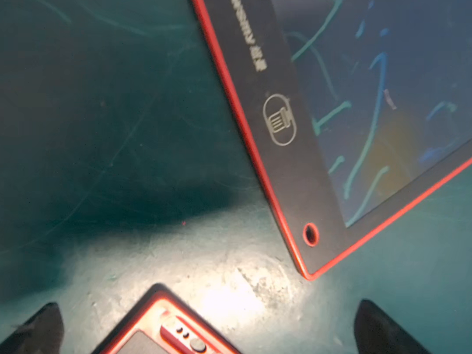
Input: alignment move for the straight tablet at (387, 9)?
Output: Right: 8.1 cm, up: 7.6 cm.
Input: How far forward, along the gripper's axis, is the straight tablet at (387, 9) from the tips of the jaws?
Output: Approximately 8.1 cm.
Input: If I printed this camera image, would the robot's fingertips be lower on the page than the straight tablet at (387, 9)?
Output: Yes.
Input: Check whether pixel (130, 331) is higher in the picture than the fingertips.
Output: No.
